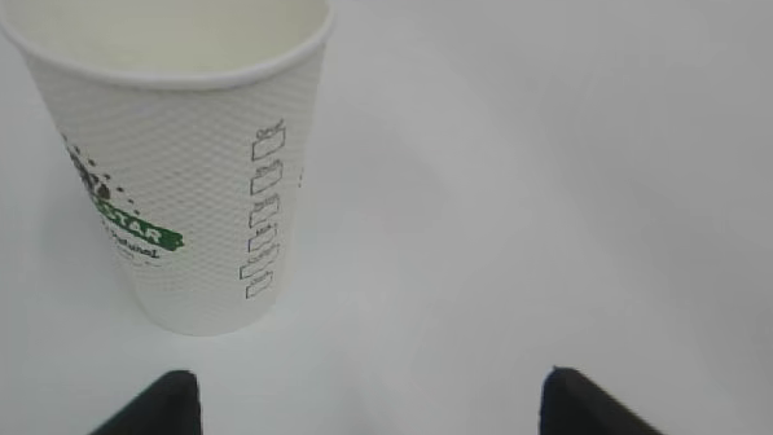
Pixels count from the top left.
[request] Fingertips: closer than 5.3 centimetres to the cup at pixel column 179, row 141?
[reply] no
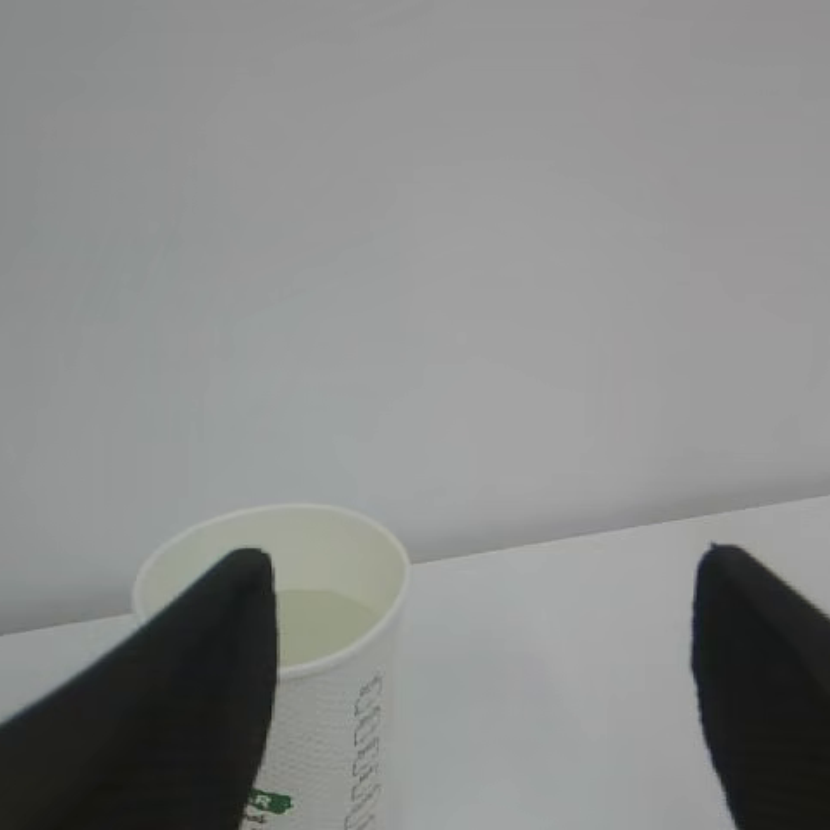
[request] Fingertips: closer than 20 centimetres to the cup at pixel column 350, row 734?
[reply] yes
